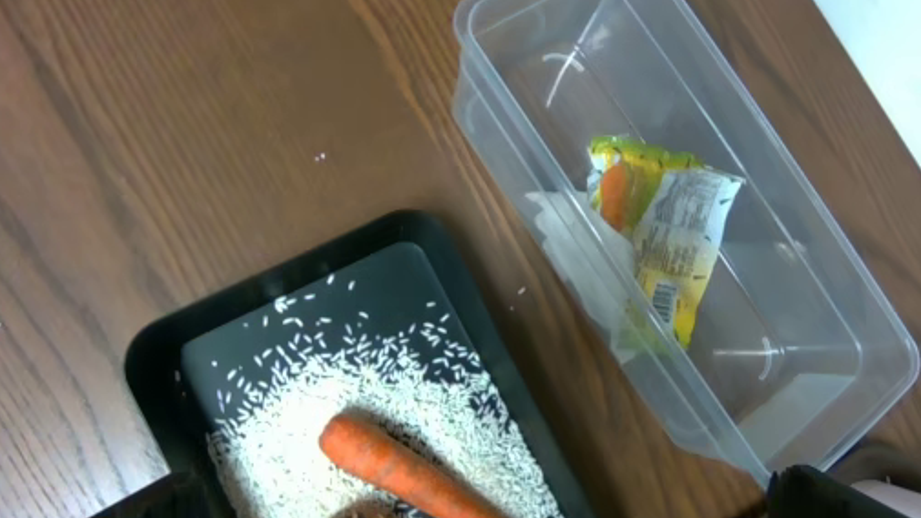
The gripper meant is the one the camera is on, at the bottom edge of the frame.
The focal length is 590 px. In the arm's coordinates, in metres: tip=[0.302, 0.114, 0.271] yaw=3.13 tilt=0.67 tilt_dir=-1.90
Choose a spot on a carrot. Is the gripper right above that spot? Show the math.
Carrot: at (360, 445)
Spot straight below the gripper: (376, 420)
Offset right in the image ≈ -0.010 m
Offset up in the image ≈ -0.013 m
Image right, in the arm's axes = (cos(yaw), sin(yaw)) = (cos(3.13), sin(3.13)) = (-1.000, 0.012)
Image up, in the arm's axes = (-sin(yaw), cos(yaw)) = (-0.012, -1.000)
Move = offset right × image right + offset up × image up = -0.010 × (-1.000, 0.012) + (-0.013) × (-0.012, -1.000) = (0.010, 0.013) m
Target = tip + move = (0.302, 0.114) + (0.010, 0.013) = (0.312, 0.127) m
Distance to move = √(0.010² + 0.013²) = 0.016 m
Lined up (within 0.02 m)? 0.016 < 0.02, so yes
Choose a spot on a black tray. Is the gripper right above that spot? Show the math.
Black tray: at (177, 416)
Spot straight below the gripper: (376, 420)
Offset right in the image ≈ -0.112 m
Offset up in the image ≈ 0.002 m
Image right, in the arm's axes = (cos(yaw), sin(yaw)) = (cos(3.13), sin(3.13)) = (-1.000, 0.012)
Image up, in the arm's axes = (-sin(yaw), cos(yaw)) = (-0.012, -1.000)
Move = offset right × image right + offset up × image up = -0.112 × (-1.000, 0.012) + 0.002 × (-0.012, -1.000) = (0.112, -0.003) m
Target = tip + move = (0.302, 0.114) + (0.112, -0.003) = (0.414, 0.111) m
Distance to move = √(0.112² + (-0.003)²) = 0.112 m
Lined up (within 0.02 m)? 0.112 ≥ 0.02, so no
